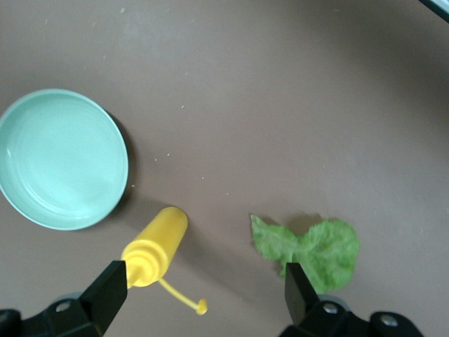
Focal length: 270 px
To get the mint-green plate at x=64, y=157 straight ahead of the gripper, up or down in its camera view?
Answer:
up
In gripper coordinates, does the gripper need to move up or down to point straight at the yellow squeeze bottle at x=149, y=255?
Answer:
down
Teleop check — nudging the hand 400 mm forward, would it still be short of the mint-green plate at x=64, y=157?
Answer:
no
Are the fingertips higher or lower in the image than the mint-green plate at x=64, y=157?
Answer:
lower
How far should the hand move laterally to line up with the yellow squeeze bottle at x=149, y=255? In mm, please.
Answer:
left 63 mm
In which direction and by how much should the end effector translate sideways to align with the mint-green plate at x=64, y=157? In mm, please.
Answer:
left 225 mm
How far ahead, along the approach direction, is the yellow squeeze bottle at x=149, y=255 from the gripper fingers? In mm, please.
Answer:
around 95 mm
